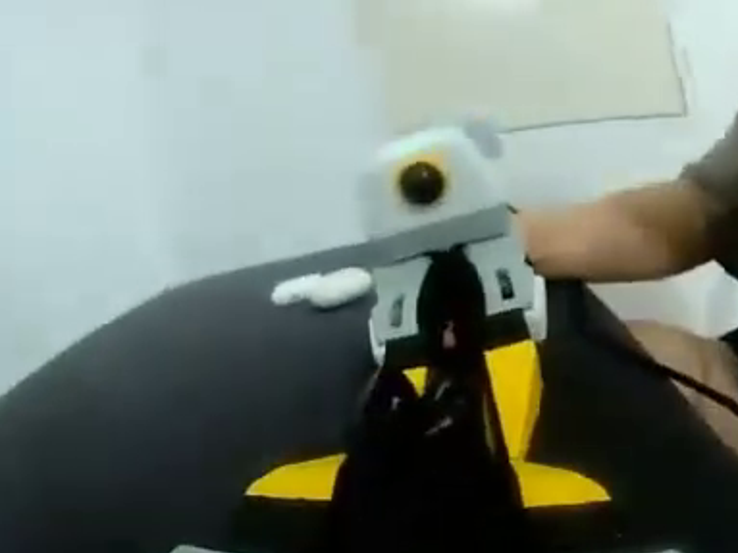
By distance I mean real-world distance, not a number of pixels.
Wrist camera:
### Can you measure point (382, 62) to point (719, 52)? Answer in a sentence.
A string stretched from point (382, 62) to point (719, 52) would measure 71.4 cm.

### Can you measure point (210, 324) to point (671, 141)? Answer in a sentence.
A string stretched from point (210, 324) to point (671, 141) would measure 83.4 cm.

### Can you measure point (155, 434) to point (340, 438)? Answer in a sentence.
A string stretched from point (155, 434) to point (340, 438) would measure 12.5 cm.

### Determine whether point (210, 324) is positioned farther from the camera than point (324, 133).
nope

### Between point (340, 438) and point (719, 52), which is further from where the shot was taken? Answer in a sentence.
Out of point (719, 52) and point (340, 438), the one further from the camera is point (719, 52).

